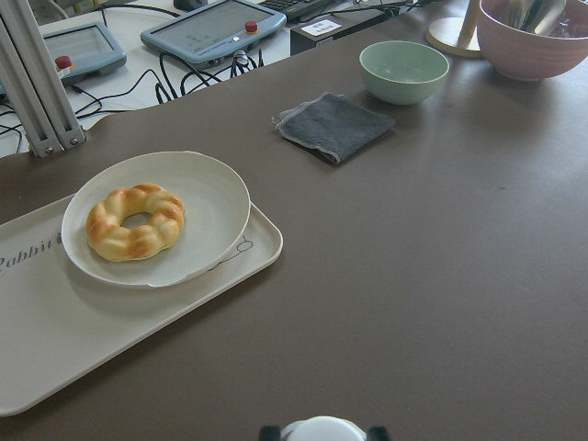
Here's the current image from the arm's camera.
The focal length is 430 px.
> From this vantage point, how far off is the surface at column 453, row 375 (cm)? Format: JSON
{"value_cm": 37.3}
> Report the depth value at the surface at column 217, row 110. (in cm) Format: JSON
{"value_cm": 64.8}
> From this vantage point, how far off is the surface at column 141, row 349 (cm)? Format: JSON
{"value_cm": 38.5}
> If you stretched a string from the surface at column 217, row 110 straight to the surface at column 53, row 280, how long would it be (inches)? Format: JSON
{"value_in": 13.4}
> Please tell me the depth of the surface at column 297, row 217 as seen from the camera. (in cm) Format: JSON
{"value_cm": 50.0}
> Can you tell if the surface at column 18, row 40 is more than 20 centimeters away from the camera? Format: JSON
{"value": true}
